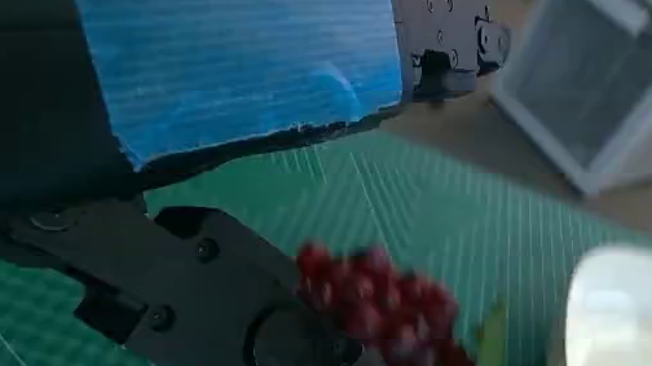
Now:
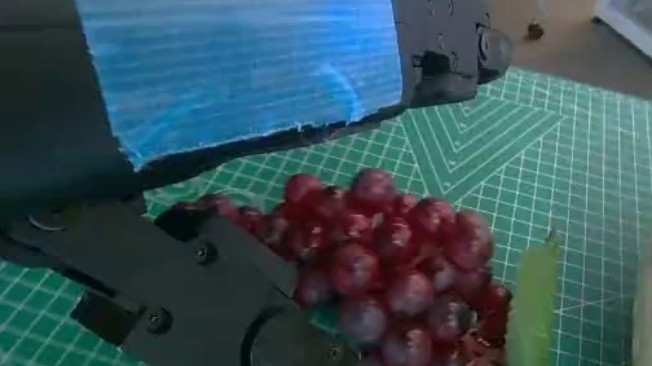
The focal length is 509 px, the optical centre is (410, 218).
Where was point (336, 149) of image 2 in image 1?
[315, 215]
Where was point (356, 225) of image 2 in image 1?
[361, 289]
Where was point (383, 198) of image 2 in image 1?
[380, 269]
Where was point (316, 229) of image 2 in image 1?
[329, 289]
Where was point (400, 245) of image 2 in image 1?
[395, 307]
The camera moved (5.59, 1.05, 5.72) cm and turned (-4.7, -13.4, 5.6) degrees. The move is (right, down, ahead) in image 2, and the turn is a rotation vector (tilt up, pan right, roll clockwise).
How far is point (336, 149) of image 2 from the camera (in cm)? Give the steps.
Match in image 1: (315, 215)
Lens distortion: small
Without the rotation = (315, 215) rotated by (4.7, 13.4, -5.6) degrees = (433, 177)
Disparity in x = 433 - 336 = 97 px
Pixels from centre = 433 - 410 = 23 px
Depth = (focal length * move right - pixels from centre * move ahead) / disparity = (509 * 5.59 - 23 * 5.72) / 97 = (2845.31 - 131.56) / 97 = 2713.75 / 97 = 28.0 cm
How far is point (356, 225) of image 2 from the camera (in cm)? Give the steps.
Match in image 1: (361, 289)
Lens distortion: small
Without the rotation = (361, 289) rotated by (4.7, 13.4, -5.6) degrees = (486, 246)
Disparity in x = 486 - 356 = 130 px
Pixels from centre = 486 - 410 = 76 px
Depth = (focal length * move right - pixels from centre * move ahead) / disparity = (509 * 5.59 - 76 * 5.72) / 130 = (2845.31 - 434.72) / 130 = 2410.59 / 130 = 18.5 cm
